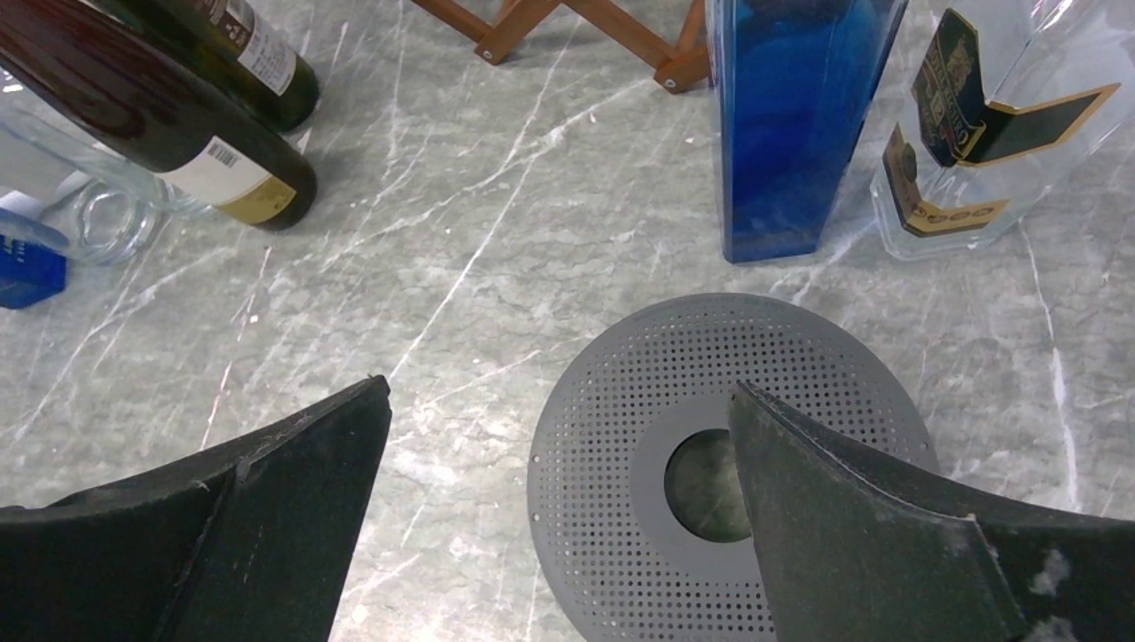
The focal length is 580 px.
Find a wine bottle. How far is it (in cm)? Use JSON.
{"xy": [119, 87], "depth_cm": 33.8}
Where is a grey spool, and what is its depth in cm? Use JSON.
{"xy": [648, 582], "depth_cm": 28.2}
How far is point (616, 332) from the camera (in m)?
0.322
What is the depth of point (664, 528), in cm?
28.7
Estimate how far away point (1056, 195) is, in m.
0.346
